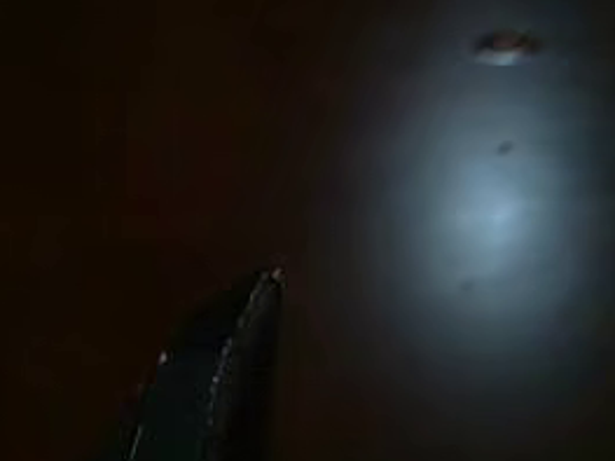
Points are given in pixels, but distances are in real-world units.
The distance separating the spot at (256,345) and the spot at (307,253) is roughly 212 millimeters.
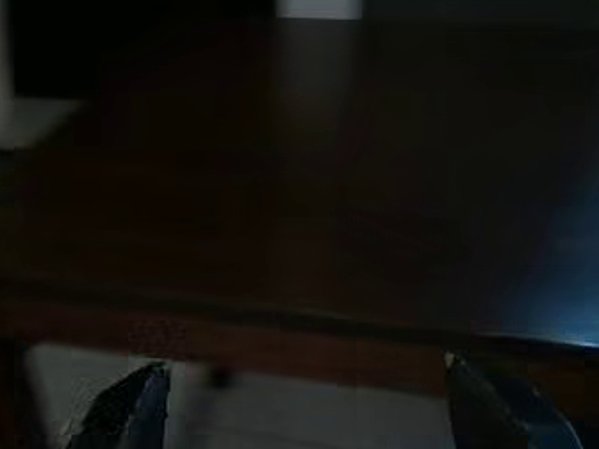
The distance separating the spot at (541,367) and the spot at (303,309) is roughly 142 millimeters.
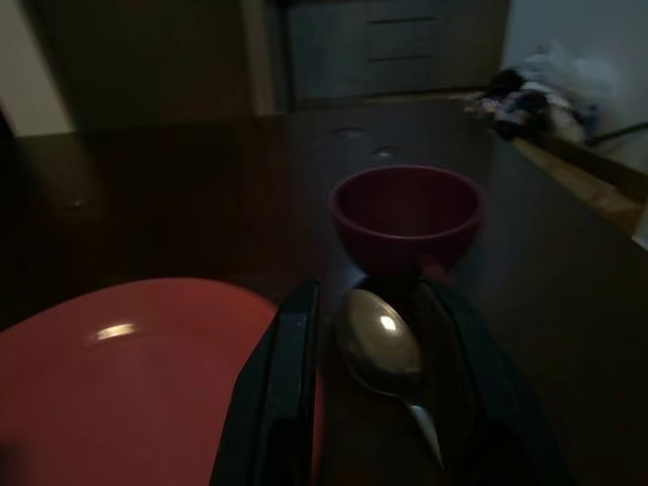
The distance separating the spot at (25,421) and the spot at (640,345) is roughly 338 millimeters.
